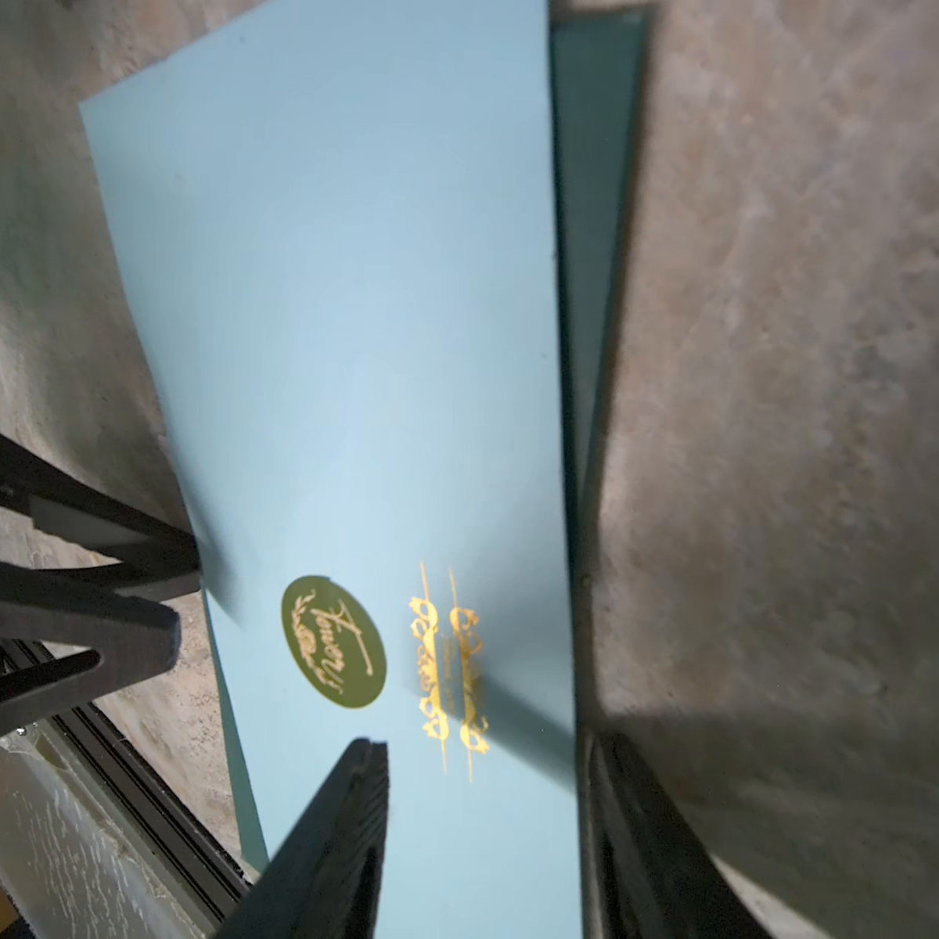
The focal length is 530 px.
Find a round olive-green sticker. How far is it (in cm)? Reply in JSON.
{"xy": [325, 620], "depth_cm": 12.6}
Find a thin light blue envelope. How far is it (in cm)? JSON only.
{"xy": [325, 158], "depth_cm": 8.9}
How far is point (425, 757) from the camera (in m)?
0.121
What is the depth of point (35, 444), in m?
0.187
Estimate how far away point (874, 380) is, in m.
0.061
